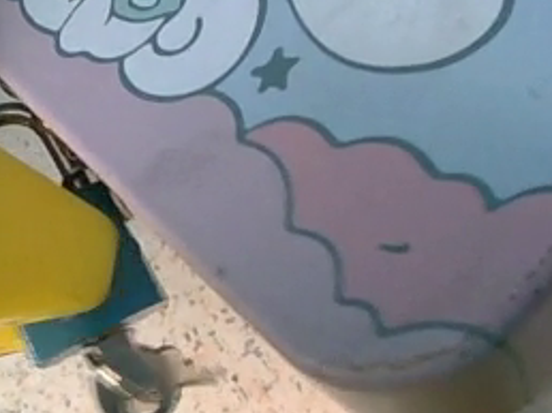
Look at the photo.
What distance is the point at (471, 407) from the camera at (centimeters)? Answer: Around 8.5 centimeters
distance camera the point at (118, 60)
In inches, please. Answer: Around 4.4 inches
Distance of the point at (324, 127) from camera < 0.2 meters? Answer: Yes
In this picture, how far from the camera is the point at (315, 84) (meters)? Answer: Around 0.096 meters
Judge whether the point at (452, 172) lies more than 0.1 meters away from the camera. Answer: No
